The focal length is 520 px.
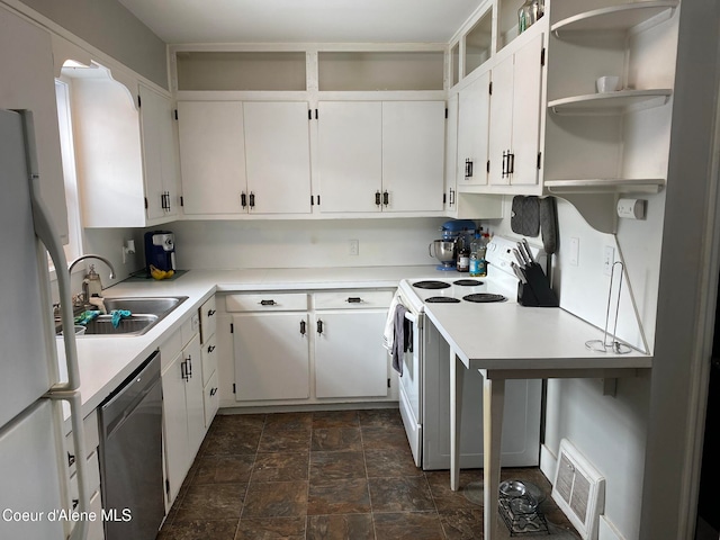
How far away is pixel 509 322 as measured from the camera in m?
2.31

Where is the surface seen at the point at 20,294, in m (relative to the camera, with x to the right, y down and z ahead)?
(-0.66, 0.05, 1.02)

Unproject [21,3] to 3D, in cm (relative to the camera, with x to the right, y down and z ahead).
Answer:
(-113, -89, 175)

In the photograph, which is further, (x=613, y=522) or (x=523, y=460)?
(x=523, y=460)

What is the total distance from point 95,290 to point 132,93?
1073 millimetres

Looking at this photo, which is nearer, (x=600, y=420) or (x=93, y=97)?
(x=600, y=420)

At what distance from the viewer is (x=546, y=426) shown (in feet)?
9.03

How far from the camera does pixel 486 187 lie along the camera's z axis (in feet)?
9.28

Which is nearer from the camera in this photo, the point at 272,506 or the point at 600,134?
the point at 600,134

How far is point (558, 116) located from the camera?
2.01 metres

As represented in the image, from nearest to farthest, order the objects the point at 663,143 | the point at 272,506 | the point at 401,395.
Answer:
the point at 663,143, the point at 272,506, the point at 401,395

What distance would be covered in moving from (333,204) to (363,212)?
22 centimetres

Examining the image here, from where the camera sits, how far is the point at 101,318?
2.63m

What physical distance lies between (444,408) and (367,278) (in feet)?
3.46

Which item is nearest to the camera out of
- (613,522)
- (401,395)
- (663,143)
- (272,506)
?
(663,143)

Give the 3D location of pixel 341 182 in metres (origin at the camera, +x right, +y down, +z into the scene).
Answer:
(-0.13, -0.60, 3.58)

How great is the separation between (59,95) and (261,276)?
157cm

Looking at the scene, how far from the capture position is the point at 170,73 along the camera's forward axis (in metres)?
3.45

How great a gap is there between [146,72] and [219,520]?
2484mm

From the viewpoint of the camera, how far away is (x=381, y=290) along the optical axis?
342 cm

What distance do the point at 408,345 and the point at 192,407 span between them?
1211 millimetres

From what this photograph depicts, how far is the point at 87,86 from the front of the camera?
9.30ft

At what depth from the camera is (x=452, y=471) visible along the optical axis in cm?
261
